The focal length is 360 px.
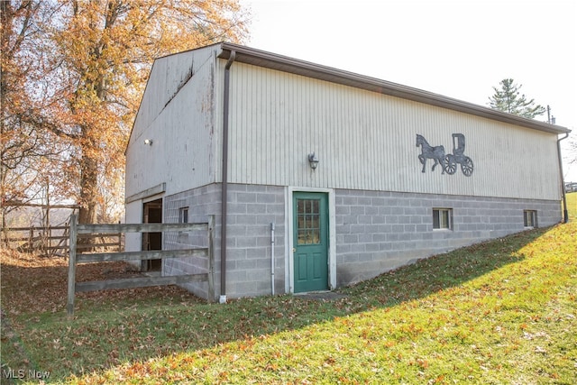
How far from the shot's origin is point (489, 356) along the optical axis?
163 inches

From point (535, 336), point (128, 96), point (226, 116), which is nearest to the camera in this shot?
point (535, 336)

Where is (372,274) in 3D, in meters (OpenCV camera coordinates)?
(2.08, 2.03, 8.86)

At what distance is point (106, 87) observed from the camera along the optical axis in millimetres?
16859

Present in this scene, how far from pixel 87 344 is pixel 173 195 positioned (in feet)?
17.5

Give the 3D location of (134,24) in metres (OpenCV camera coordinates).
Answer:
(-6.94, -7.57, 16.20)

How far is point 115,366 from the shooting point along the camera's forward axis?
3988 mm

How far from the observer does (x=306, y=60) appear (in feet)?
25.8

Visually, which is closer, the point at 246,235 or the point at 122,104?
the point at 246,235

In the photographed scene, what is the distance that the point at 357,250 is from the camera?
8.66 meters

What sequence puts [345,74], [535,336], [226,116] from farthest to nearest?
[345,74]
[226,116]
[535,336]

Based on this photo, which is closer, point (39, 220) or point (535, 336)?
point (535, 336)

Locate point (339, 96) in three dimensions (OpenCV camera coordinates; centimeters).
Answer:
(125, -237, 882)

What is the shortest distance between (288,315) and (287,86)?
487cm

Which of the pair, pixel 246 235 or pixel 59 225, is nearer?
pixel 246 235

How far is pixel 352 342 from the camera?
4.61m

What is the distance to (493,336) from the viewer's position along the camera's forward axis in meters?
4.61

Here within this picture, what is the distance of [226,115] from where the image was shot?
7.11 m

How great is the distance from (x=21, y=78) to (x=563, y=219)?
21612 mm

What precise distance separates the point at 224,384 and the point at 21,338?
127 inches

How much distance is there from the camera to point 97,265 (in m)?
14.0

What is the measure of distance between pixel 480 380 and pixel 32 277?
1197cm

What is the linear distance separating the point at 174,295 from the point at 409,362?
561 cm
